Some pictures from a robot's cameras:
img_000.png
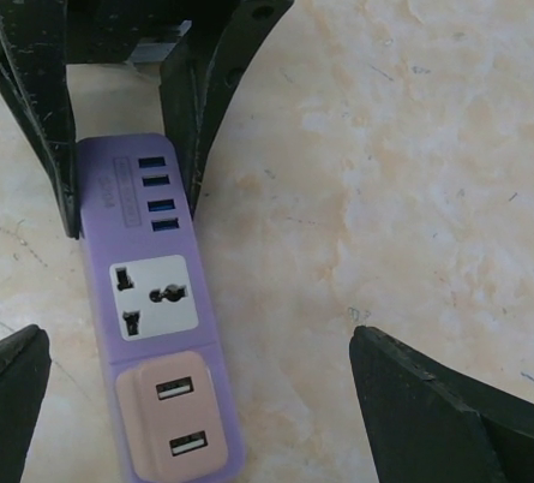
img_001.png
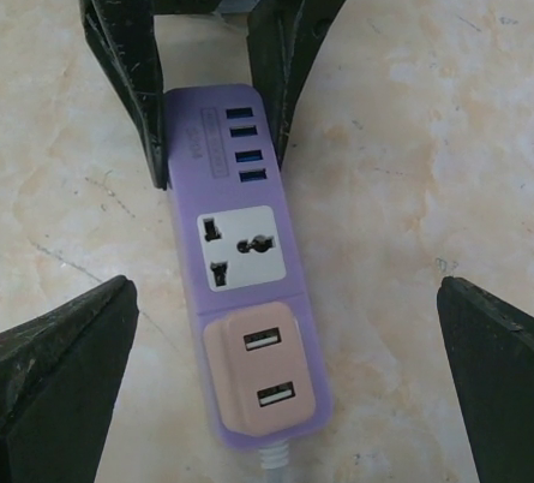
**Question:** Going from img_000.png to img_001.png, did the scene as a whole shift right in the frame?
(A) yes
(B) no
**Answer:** (A)

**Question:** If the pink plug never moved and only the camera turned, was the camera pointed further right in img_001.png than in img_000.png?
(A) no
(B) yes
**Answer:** (A)

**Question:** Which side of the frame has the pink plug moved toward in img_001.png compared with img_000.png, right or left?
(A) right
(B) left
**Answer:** (A)

